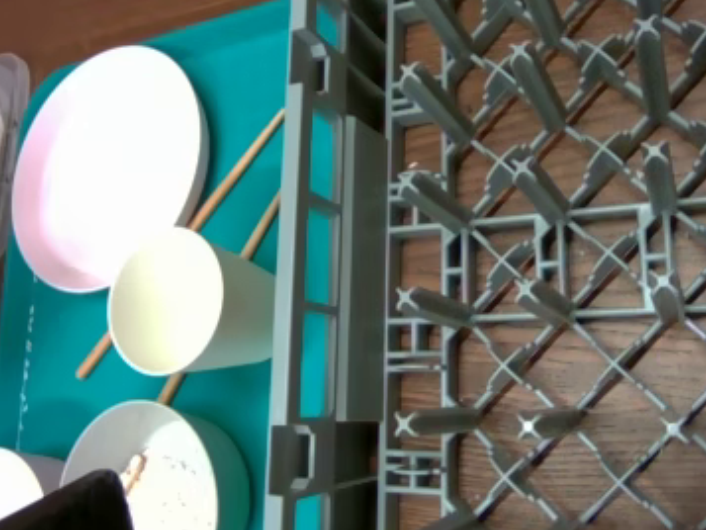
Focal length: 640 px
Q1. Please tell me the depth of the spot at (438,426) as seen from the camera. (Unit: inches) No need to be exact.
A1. 11 in.

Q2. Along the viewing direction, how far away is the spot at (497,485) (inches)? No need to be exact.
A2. I'd say 12 in.

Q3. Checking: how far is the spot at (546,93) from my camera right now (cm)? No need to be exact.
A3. Depth: 30 cm.

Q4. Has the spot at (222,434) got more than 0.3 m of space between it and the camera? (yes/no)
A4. yes

